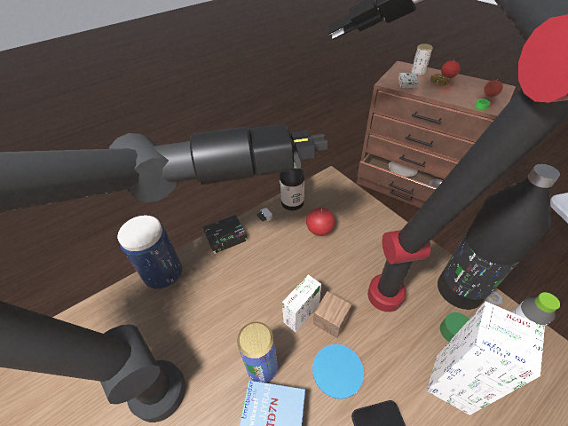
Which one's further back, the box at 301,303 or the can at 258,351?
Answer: box
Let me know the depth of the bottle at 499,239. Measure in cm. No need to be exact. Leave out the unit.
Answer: 49
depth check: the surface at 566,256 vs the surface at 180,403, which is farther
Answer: surface at 566,256
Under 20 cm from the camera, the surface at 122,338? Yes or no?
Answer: No
